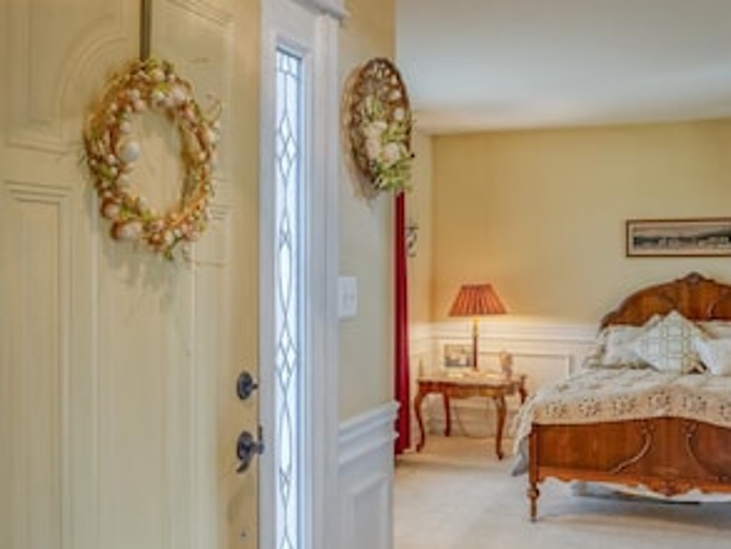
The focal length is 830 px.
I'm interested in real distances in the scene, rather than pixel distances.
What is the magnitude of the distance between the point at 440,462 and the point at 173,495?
423 centimetres

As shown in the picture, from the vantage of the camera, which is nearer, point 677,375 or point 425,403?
point 677,375

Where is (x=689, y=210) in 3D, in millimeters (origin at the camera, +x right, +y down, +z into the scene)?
(2404, -468, 6186)

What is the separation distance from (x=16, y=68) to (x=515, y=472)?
13.6 ft

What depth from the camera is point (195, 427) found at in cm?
181

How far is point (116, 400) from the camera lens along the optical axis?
1564mm

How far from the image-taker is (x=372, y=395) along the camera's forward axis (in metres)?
2.71

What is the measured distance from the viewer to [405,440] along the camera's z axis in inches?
238

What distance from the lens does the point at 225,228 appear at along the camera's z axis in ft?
6.22

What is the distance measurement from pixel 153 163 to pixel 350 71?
1.02m

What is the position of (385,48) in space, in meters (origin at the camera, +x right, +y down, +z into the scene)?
(0.07, -0.74, 2.74)

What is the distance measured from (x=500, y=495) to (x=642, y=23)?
2.75 meters

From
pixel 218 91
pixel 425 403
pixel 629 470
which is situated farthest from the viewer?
pixel 425 403

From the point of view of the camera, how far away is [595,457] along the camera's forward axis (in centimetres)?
440

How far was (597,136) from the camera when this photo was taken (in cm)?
646

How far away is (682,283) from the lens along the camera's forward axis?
612 cm

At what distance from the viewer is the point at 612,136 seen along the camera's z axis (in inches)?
252

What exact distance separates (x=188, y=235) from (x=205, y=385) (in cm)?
36

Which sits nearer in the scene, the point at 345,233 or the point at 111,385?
the point at 111,385

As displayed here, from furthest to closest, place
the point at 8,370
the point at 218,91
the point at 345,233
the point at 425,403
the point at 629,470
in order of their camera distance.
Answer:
the point at 425,403 > the point at 629,470 > the point at 345,233 > the point at 218,91 > the point at 8,370

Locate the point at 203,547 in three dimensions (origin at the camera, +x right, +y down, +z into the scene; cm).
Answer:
(-36, 61, 183)

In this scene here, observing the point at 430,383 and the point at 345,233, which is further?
the point at 430,383

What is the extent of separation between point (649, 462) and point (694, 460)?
0.72 ft
